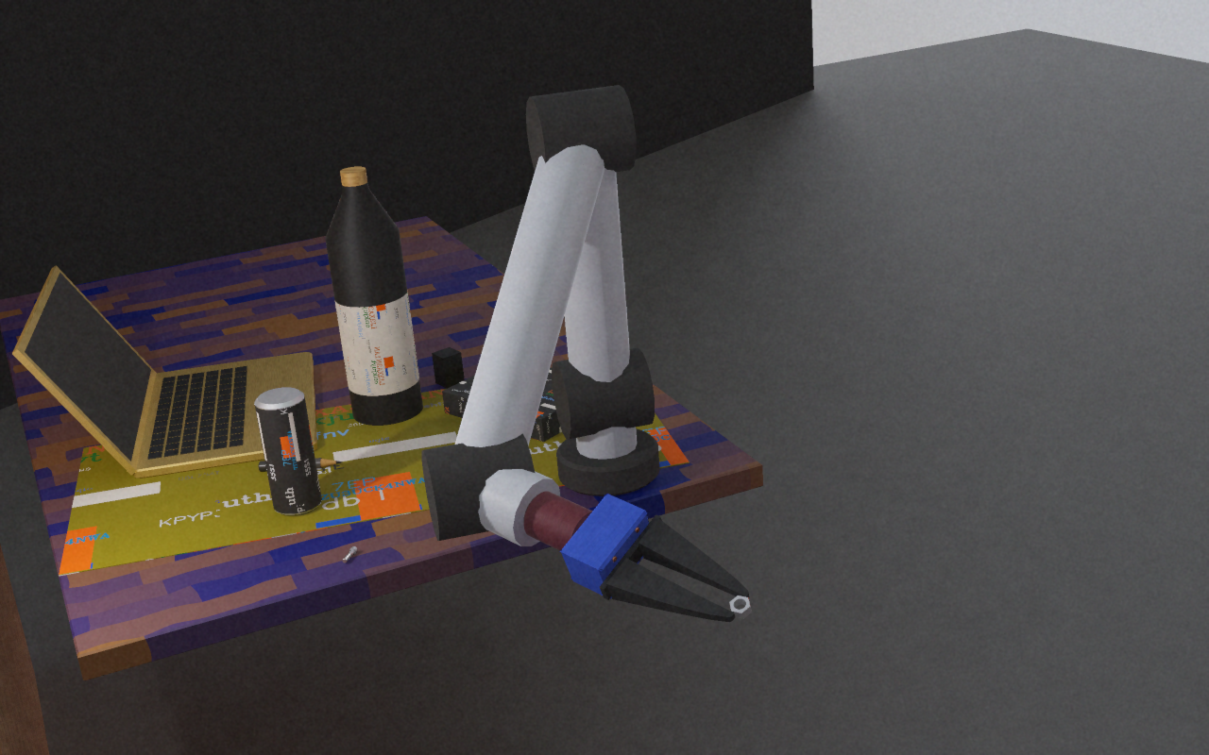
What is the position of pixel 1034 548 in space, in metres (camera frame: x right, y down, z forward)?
(0.803, 0.320, 2.807)

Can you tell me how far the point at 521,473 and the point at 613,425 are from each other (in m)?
0.274

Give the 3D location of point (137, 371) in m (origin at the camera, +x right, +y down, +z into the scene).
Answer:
(-0.613, -0.008, 1.976)

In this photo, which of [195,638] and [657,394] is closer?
[195,638]

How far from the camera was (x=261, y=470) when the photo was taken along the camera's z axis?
68.73 inches

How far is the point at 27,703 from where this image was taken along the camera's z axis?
84.34 inches

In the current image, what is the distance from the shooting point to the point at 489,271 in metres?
2.373

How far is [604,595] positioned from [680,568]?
0.068m

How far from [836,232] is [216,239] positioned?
1862 mm

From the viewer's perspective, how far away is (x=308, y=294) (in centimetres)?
233.6

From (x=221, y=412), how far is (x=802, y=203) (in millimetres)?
3350

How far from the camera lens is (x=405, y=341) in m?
1.828

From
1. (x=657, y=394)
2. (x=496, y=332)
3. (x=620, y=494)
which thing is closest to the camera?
(x=496, y=332)

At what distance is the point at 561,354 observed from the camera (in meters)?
2.022

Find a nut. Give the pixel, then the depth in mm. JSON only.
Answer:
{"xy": [740, 601], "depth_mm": 1241}

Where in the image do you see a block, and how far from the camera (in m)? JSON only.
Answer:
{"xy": [448, 367], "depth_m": 1.932}

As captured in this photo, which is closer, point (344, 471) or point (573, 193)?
point (573, 193)

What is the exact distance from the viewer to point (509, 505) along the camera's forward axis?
4.378ft

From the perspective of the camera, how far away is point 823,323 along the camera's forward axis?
395.9 cm
